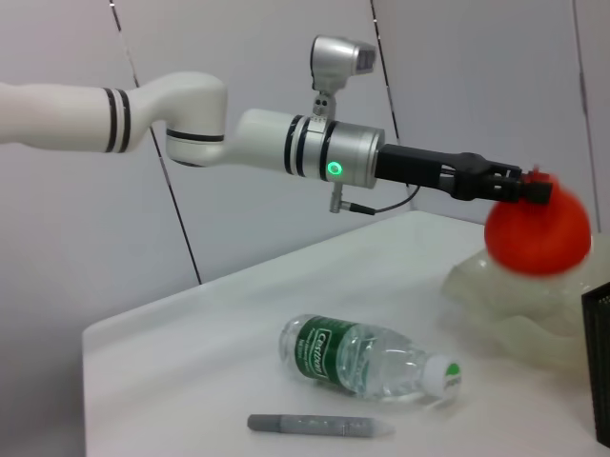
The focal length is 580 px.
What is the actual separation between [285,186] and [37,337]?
44.7 cm

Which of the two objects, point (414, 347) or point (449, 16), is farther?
point (449, 16)

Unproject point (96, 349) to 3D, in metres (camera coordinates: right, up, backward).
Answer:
(-0.284, -0.159, -0.772)

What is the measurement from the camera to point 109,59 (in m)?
0.849

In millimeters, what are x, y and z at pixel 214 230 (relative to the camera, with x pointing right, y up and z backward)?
(-159, -2, -953)

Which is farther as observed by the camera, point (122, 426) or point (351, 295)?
point (351, 295)

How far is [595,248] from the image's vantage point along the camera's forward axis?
23.41 inches

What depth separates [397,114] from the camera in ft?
3.290

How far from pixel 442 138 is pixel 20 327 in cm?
69.8

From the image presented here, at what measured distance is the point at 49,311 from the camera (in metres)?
0.872

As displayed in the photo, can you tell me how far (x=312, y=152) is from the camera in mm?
535

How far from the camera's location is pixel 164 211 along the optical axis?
915 millimetres

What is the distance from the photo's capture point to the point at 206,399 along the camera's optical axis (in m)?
0.576

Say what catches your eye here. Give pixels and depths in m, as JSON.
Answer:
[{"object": "bottle", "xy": [367, 357], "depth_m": 0.484}, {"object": "plate", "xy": [510, 298], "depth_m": 0.595}, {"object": "orange", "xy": [536, 229], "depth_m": 0.474}]

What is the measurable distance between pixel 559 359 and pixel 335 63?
0.314 meters

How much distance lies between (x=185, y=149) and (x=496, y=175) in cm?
29.1

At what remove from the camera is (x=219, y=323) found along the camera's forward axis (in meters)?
0.760

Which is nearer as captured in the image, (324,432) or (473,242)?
(324,432)
